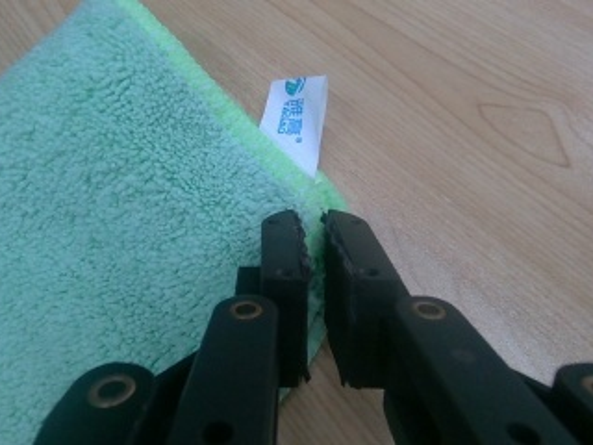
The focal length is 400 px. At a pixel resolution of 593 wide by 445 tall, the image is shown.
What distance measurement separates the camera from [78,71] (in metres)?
0.096

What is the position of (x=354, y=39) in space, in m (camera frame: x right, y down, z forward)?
(0.020, -0.063, 0.141)

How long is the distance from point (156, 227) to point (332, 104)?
0.232ft

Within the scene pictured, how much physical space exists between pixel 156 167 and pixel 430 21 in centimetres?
10.9

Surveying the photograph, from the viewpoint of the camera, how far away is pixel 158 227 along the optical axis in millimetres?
94

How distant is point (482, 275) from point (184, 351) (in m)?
0.079

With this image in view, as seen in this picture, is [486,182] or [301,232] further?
[486,182]

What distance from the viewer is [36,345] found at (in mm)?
87

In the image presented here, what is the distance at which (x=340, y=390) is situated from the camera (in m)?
0.102

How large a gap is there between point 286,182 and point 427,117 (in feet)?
0.194

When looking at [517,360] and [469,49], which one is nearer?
[517,360]

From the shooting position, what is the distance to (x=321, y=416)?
0.100 m

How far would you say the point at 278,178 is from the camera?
0.314ft

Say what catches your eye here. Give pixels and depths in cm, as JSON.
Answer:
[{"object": "small white label", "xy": [295, 121], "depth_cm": 10.9}]

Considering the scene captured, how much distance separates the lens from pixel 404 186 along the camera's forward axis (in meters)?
0.121

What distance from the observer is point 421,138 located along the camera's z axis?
0.126 meters

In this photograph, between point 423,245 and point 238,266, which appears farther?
point 423,245

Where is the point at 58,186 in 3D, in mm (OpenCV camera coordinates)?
(-58, -9, 94)
